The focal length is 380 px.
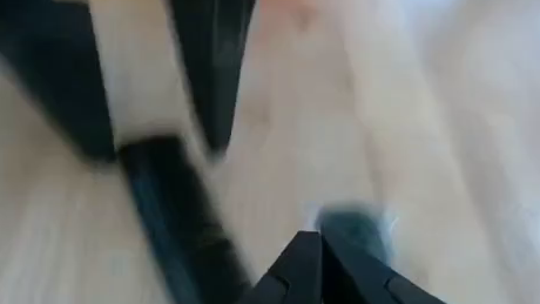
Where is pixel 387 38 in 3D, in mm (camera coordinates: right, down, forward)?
(72, -69, 232)

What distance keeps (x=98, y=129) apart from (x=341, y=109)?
11.0 centimetres

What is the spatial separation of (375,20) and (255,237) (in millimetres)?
167

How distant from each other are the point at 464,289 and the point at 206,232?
101 mm

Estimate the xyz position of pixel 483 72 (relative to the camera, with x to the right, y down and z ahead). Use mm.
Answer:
(128, -48, 225)

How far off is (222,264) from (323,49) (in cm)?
13.6

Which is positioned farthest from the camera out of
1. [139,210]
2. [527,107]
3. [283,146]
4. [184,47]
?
[527,107]

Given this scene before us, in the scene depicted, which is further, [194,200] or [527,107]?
[527,107]

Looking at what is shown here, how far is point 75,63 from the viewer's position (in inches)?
5.78

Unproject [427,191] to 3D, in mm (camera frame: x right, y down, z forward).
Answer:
(71, 18, 167)

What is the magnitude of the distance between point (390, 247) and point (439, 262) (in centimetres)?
2.1

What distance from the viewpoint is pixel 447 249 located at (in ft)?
0.493

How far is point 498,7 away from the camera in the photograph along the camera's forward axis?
27.4cm

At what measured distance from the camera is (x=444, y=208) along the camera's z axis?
0.163 meters

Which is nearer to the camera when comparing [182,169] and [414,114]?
[182,169]

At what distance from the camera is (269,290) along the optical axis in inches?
2.64

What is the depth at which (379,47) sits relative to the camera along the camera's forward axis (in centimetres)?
22.5

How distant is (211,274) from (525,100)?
200 mm

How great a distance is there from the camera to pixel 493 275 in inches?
5.75

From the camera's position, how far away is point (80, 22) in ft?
0.496

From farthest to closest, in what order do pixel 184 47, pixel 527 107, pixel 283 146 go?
pixel 527 107
pixel 283 146
pixel 184 47

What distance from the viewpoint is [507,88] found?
21.9 cm

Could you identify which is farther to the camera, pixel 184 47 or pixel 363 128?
pixel 363 128
